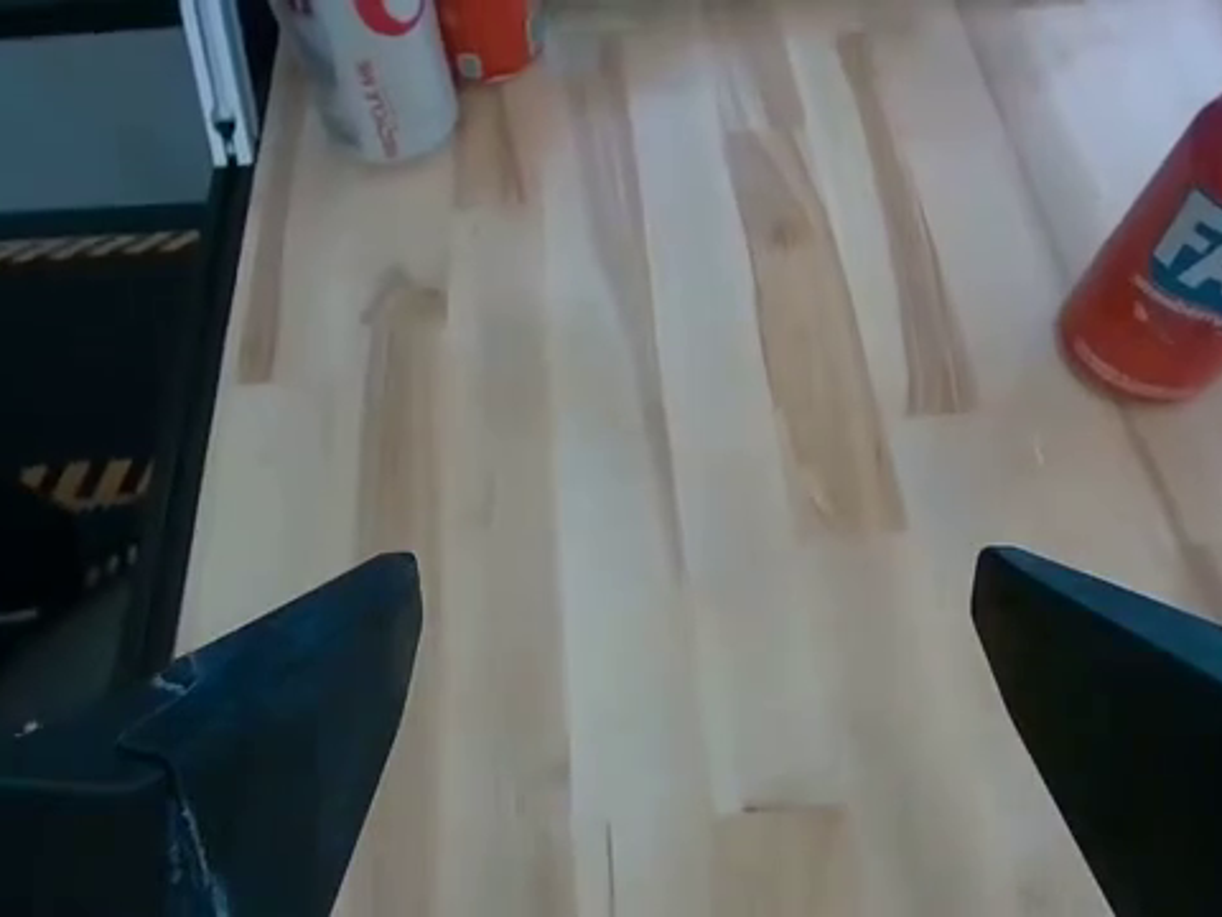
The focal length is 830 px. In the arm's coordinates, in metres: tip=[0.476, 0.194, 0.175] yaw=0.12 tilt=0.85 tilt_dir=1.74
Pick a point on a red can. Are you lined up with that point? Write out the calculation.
Red can: at (482, 54)
Where the gripper would land if it went straight down: (699, 778)
Offset right in the picture ≈ -0.097 m
Offset up in the picture ≈ 0.336 m
Picture right, in the arm's axes = (cos(yaw), sin(yaw)) = (cos(0.12), sin(0.12)) = (0.993, 0.120)
Picture up, in the arm's axes = (-sin(yaw), cos(yaw)) = (-0.120, 0.993)
Move = offset right · picture right + offset up · picture up = -0.097 · (0.993, 0.120) + 0.336 · (-0.120, 0.993) = (-0.137, 0.322) m
Target = tip + move = (0.476, 0.194) + (-0.137, 0.322) = (0.339, 0.516) m
Distance to move = √((-0.137)² + 0.322²) = 0.350 m
Lined up (within 0.02 m)? 0.350 ≥ 0.02, so no
